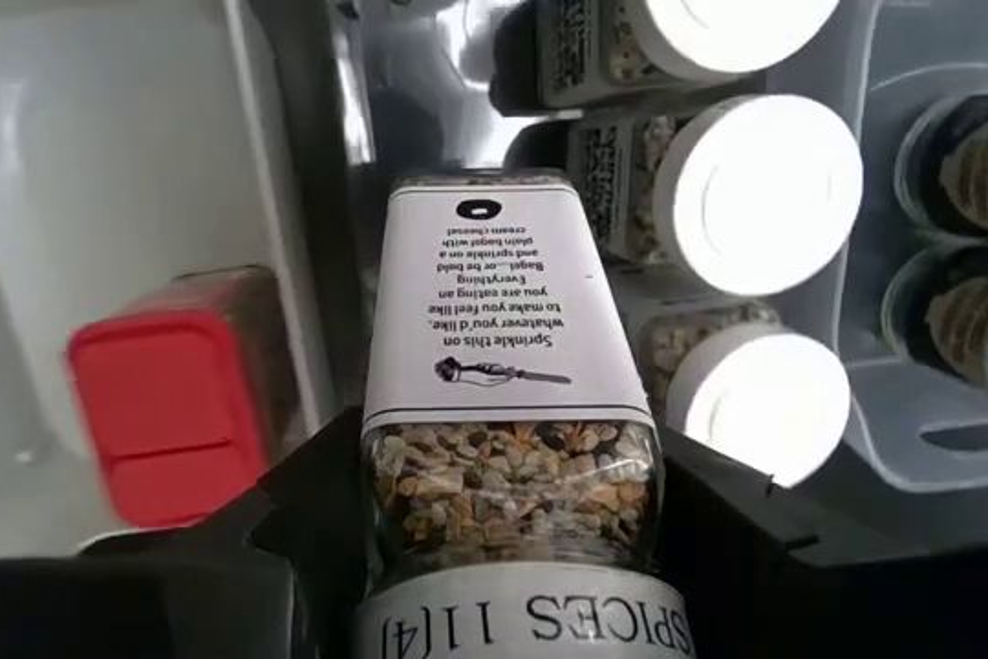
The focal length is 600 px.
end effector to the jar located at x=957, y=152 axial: 13 centimetres
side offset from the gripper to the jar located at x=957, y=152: 18 centimetres right
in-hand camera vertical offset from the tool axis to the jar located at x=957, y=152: 4 centimetres up
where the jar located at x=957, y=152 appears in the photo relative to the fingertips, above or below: above
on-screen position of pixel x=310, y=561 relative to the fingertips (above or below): below
